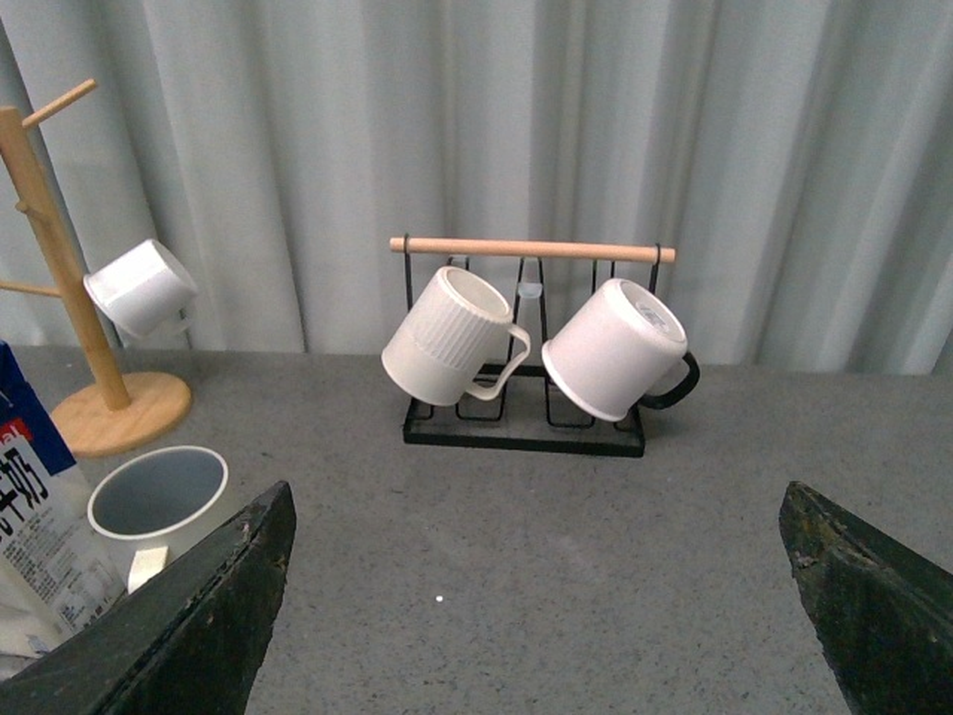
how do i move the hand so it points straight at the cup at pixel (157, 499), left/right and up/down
22.9 centimetres left, 21.3 centimetres down
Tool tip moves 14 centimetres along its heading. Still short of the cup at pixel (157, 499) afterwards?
yes
